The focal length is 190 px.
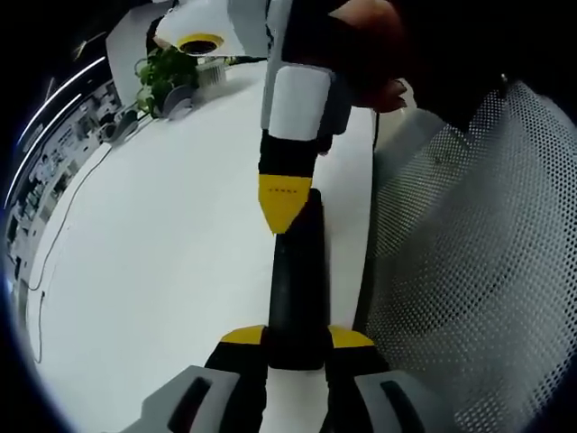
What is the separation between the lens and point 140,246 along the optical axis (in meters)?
0.16

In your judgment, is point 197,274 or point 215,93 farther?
point 215,93

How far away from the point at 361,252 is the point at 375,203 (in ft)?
0.21

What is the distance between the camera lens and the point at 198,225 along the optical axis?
0.17 m

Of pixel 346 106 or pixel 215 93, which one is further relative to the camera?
pixel 215 93

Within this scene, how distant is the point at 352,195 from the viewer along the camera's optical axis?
0.621 feet

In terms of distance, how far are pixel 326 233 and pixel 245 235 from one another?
0.236 ft

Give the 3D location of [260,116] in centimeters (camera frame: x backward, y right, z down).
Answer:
(-30.0, -7.0, -21.2)

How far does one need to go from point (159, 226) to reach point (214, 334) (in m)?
0.14

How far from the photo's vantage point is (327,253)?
6.12 inches

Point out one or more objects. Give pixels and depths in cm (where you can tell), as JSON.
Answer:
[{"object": "potted plant", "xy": [162, 72]}, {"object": "slim black remote", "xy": [297, 271], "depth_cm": 13.4}, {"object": "white table", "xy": [162, 253], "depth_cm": 15.8}, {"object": "thin cable", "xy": [63, 225]}]

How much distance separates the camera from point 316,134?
0.239ft

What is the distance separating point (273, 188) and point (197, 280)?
11.0 cm

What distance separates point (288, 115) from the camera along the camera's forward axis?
0.07 metres

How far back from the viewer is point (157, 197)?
20.1 centimetres

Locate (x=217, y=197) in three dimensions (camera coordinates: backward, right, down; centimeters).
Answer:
(-19.3, -8.7, -3.8)

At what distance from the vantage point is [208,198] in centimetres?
19.2

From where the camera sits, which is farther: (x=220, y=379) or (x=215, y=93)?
(x=215, y=93)
